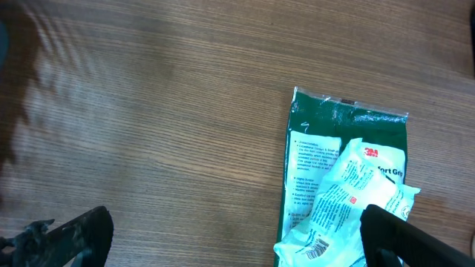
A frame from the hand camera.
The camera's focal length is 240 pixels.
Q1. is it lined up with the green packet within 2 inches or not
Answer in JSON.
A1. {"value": false}

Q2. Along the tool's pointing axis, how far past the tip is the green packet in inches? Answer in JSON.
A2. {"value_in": 6.3}

